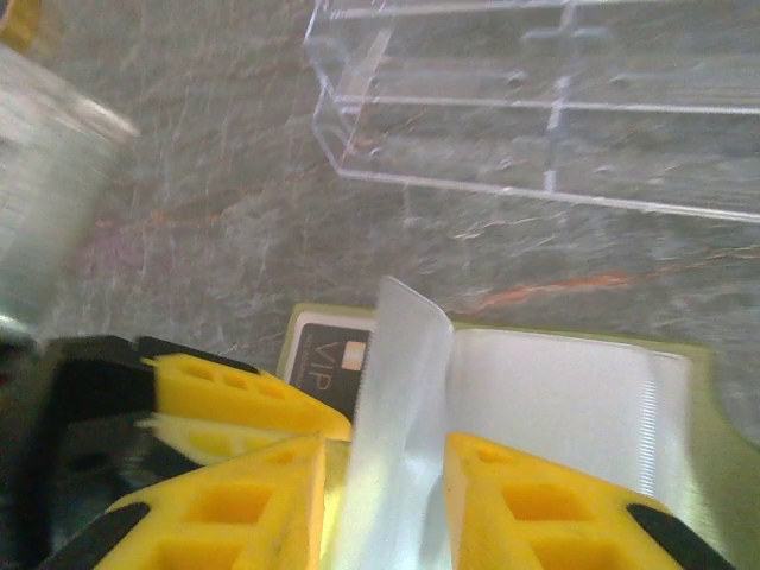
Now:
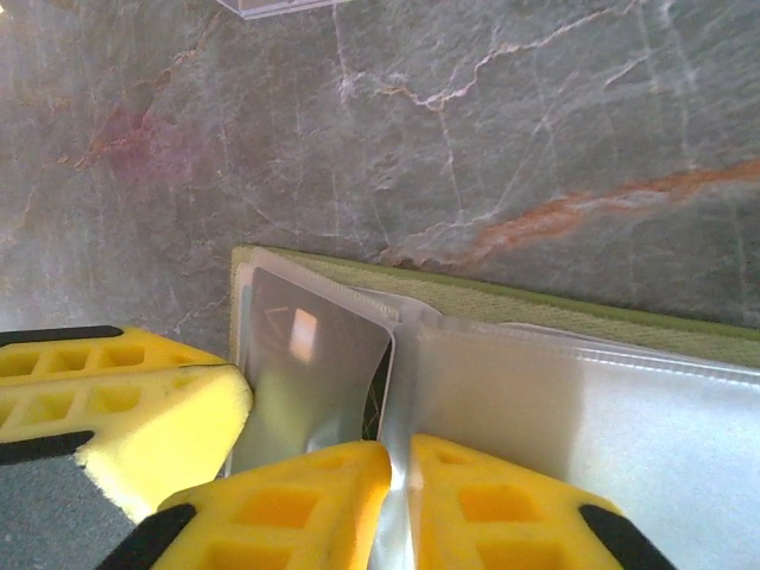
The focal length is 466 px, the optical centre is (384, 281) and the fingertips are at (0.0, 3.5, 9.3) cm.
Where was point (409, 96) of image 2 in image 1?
[445, 233]
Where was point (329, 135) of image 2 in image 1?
[392, 243]
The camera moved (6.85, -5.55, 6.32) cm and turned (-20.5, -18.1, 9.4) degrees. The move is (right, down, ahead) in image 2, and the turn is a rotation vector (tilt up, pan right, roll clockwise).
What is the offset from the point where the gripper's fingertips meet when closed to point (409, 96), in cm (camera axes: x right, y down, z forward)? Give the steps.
In image 1: (445, 233)
Lens distortion: small
Without the rotation = (445, 233) rotated by (20.5, 18.1, -9.4) degrees = (599, 8)
Parallax in x = 599 - 409 = 190 px
Pixels from centre = 599 - 384 = 215 px
Depth = (focal length × move right - pixels from centre × move ahead) / parallax = (466 × 6.85 - 215 × 6.32) / 190 = (3192.1 - 1358.8) / 190 = 1833.3 / 190 = 9.6 cm
Right of the camera = (x - centre x) × depth / focal length = (409 - 384) × 9.6 / 466 = 0.5 cm
Down from the camera = (y - centre y) × depth / focal length = (96 - 281) × 9.6 / 466 = -3.8 cm
From the fingertips = (right, down, depth) - fingertips = (0.5, -3.8, 9.6) - (0.0, 3.5, 9.3) = (0.5, -7.3, 0.3) cm
Would the fingertips close on that exact spot? no
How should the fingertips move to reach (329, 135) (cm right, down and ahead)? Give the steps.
In image 1: (392, 243)
Lens distortion: small
Without the rotation = (392, 243) rotated by (20.5, 18.1, -9.4) degrees = (532, 39)
Parallax in x = 532 - 329 = 203 px
Pixels from centre = 532 - 384 = 148 px
Depth = (focal length × move right - pixels from centre × move ahead) / parallax = (466 × 6.85 - 148 × 6.32) / 203 = (3192.1 - 935.36) / 203 = 2256.74 / 203 = 11.1 cm
Right of the camera = (x - centre x) × depth / focal length = (329 - 384) × 11.1 / 466 = -1.3 cm
Down from the camera = (y - centre y) × depth / focal length = (135 - 281) × 11.1 / 466 = -3.5 cm
From the fingertips = (right, down, depth) - fingertips = (-1.3, -3.5, 11.1) - (0.0, 3.5, 9.3) = (-1.3, -7.0, 1.8) cm
Would the fingertips close on that exact spot? no
